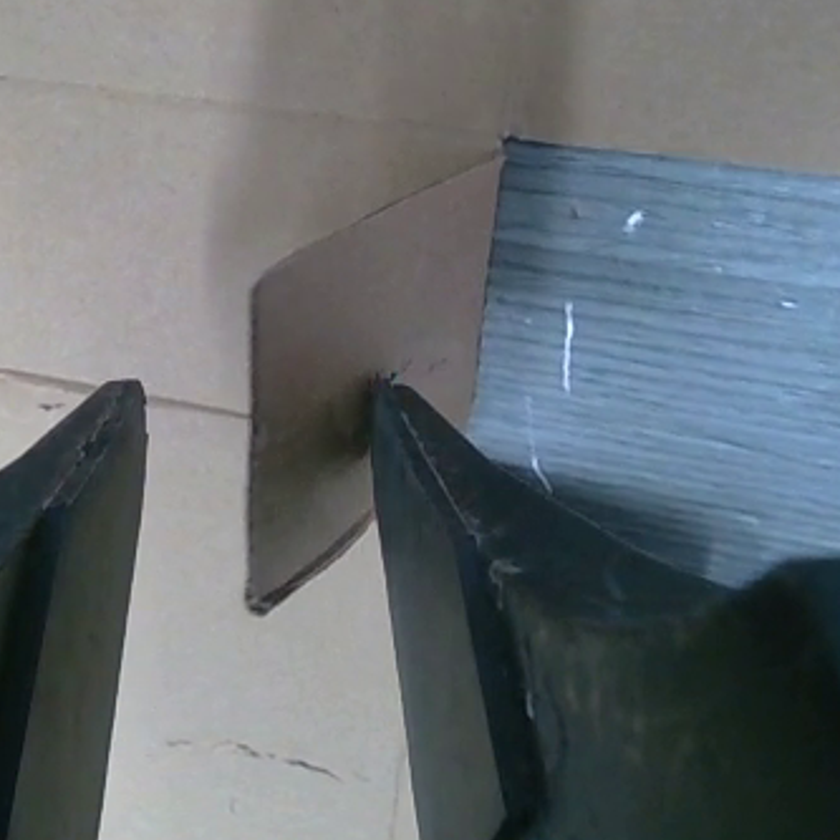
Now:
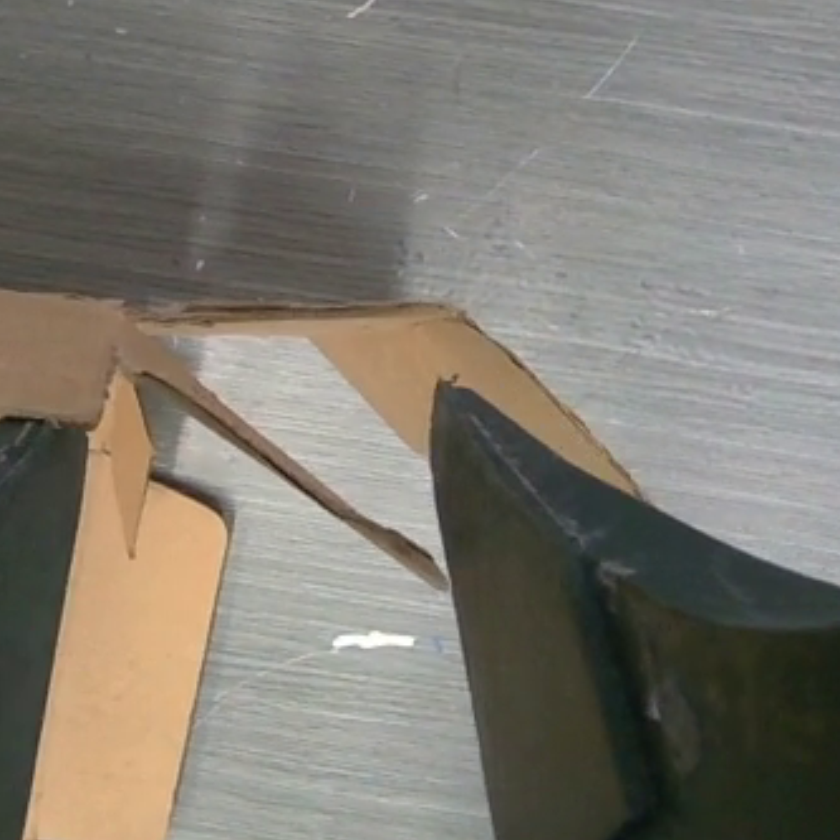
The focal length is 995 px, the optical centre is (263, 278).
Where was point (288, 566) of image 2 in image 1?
hidden
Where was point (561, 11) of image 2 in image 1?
out of view
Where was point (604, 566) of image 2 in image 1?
on the gripper
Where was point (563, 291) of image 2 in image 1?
out of view
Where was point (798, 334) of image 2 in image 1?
out of view
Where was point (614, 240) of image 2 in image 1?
out of view
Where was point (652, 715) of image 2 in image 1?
on the gripper
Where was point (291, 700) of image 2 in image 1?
out of view
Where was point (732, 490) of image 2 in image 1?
out of view
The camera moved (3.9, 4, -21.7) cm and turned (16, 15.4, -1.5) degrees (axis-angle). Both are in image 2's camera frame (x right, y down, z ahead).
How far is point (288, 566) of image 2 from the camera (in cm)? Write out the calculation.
In image 1: hidden, so can't triangulate
Depth by eye ≈ 39.5 cm
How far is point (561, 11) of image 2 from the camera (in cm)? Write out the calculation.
In image 1: out of view, so can't triangulate
Depth by eye ≈ 35.5 cm
